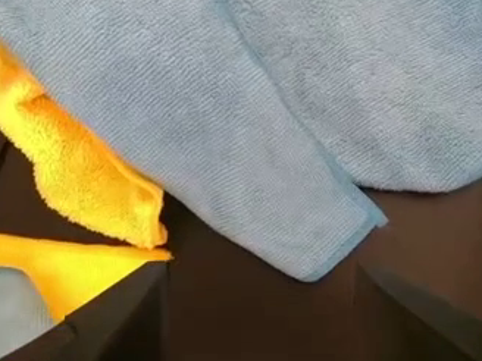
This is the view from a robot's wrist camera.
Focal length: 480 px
(1) How far laterally do the gripper fingers have to travel to be aligned with the yellow cloth at (94, 190)? Give it in centimetres.
Solution: I'd say 7.8 centimetres left.
(2) How far to go forward till I'm level with the yellow cloth at (94, 190)? Give it in centimetres.
Solution: 14.7 centimetres more.
(3) please estimate depth for the soft blue towel at (409, 35)
Give it in centimetres.
Solution: It's about 24.8 centimetres away.
(4) gripper has to go left to reach the soft blue towel at (409, 35)? (Y/N)
Solution: N
